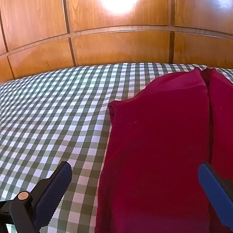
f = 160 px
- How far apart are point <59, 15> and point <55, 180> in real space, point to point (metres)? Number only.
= 0.575
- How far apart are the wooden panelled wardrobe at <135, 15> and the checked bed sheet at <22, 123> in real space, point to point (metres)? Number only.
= 0.450
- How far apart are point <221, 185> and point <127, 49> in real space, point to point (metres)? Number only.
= 0.505
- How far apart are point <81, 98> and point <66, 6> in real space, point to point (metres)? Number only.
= 0.357
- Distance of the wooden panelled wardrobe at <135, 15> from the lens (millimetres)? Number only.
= 415
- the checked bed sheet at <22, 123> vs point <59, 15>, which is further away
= point <59, 15>
